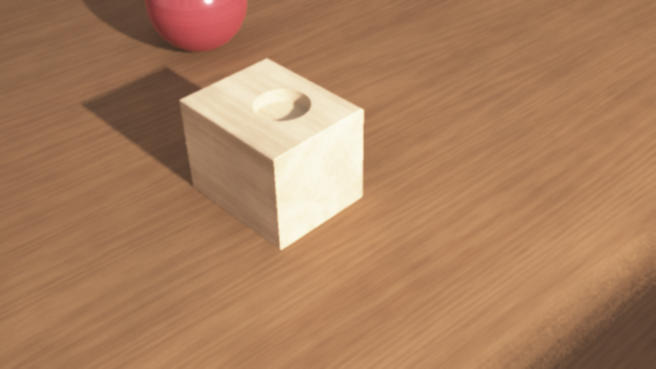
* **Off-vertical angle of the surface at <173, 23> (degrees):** 0
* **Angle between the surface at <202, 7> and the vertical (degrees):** 16
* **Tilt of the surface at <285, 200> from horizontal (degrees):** 90
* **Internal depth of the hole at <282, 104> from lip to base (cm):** 0.6
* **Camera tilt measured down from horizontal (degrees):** 39
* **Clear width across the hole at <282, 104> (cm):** 2.4
